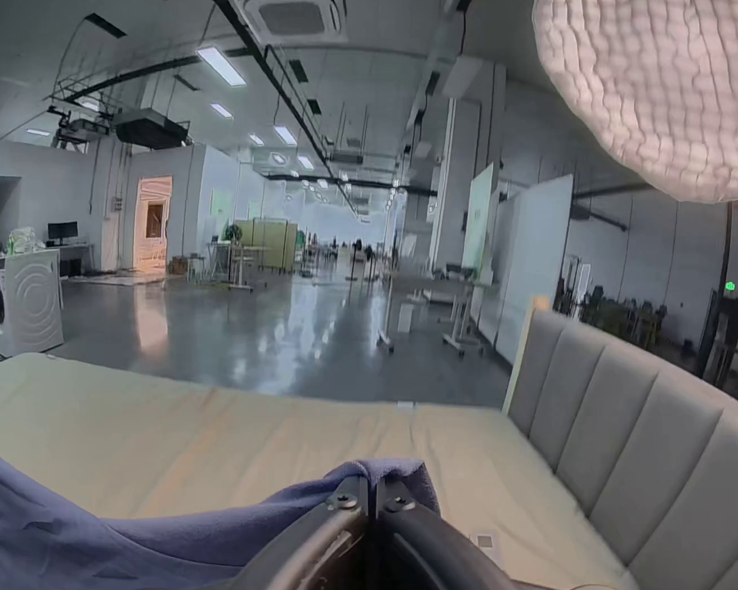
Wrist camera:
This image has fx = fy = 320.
hey which is further back, point 502,330 or point 256,120
Answer:
Point 256,120 is the farther one.
point 111,211 vs point 517,290, which is further away
Answer:
Point 111,211 sits farther back.
Point 451,103 vs point 522,255, which is nearer the lens?
Answer:
point 522,255
Please report the distance between the lens and point 525,231.
Answer:
Looks like 9.7ft.
